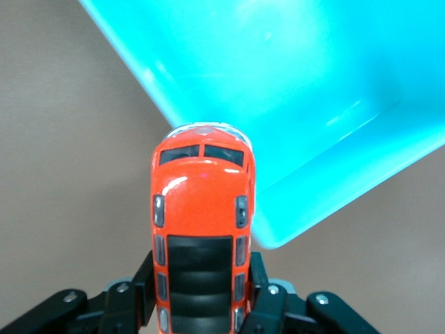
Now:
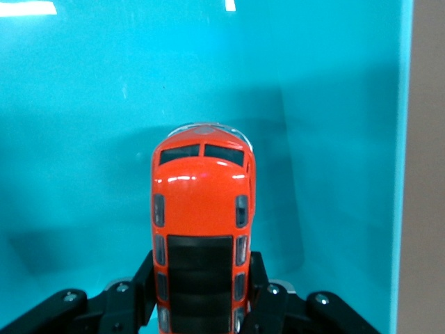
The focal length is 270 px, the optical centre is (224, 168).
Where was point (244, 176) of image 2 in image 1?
moved
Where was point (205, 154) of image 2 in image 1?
moved
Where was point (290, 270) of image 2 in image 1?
[394, 104]
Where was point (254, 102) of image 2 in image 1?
out of view
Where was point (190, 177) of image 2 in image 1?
moved
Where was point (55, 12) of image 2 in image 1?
out of view
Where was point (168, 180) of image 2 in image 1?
moved
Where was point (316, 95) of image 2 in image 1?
out of view
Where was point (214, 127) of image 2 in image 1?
moved
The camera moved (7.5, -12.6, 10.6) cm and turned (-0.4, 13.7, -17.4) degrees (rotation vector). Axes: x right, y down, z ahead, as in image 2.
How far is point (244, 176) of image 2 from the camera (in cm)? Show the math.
In image 1: it moved, so can't triangulate
Depth ~ 11.2 cm
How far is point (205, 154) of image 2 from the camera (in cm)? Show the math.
In image 1: it moved, so can't triangulate
Depth ~ 11.2 cm
